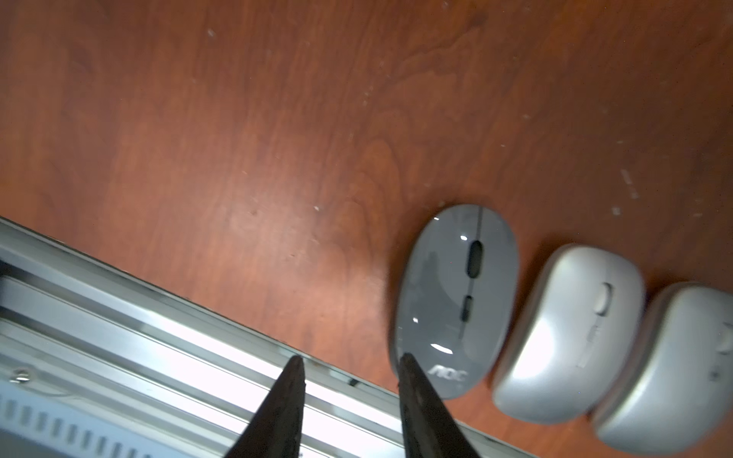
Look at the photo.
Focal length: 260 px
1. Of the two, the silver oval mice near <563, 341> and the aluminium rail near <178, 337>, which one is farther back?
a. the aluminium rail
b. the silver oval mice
a. the aluminium rail
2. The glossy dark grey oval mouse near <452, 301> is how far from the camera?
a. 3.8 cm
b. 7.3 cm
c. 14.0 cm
c. 14.0 cm
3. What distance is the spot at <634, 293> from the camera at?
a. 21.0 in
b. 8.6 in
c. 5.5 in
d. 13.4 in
c. 5.5 in
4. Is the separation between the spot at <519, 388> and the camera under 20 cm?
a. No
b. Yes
b. Yes
